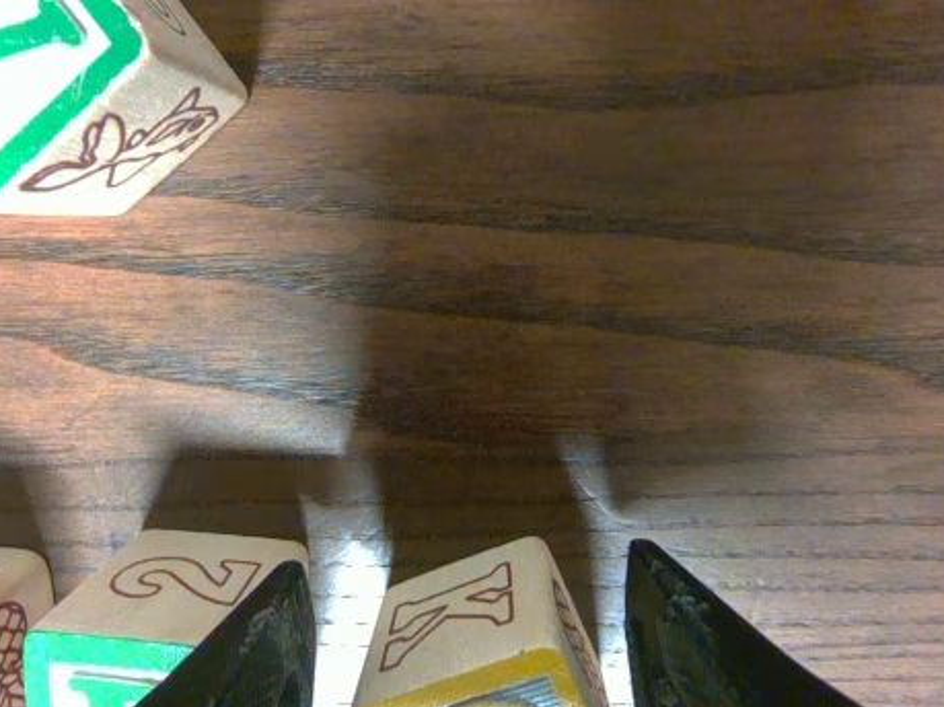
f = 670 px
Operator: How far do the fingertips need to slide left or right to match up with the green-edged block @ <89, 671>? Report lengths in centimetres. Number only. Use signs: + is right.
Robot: -4.7
